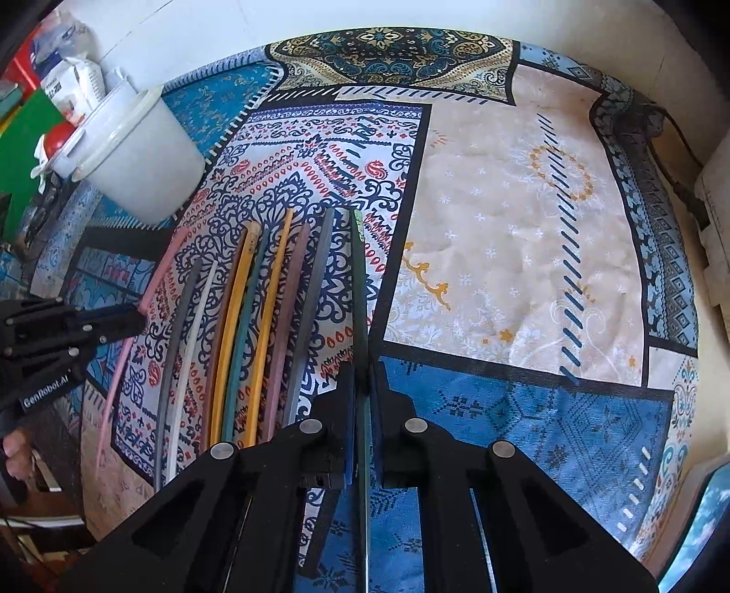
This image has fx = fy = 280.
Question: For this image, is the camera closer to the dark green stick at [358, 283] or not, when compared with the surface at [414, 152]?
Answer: Yes.

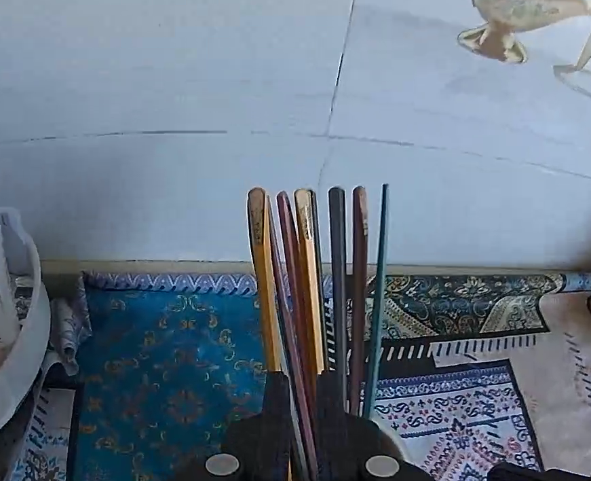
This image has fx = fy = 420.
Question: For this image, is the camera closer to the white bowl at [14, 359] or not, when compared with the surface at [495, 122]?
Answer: Yes.

